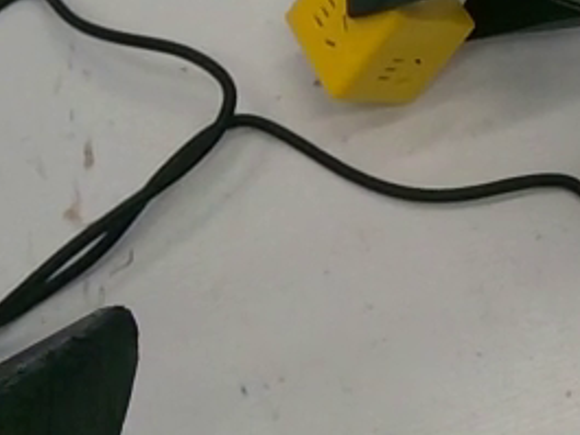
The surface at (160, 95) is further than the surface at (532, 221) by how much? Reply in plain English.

Seen from the camera, the surface at (160, 95) lies further off than the surface at (532, 221) by about 6.8 centimeters.

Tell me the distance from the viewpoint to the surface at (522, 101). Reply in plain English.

From where the picture was taken, the surface at (522, 101) is about 43.7 centimeters away.

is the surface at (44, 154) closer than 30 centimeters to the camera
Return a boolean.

false

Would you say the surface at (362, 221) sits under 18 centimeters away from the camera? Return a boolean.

false

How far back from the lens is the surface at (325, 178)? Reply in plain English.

The surface at (325, 178) lies at roughly 44.2 centimeters from the camera.

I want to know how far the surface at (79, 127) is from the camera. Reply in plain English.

In this image, the depth of the surface at (79, 127) is roughly 48.0 centimeters.

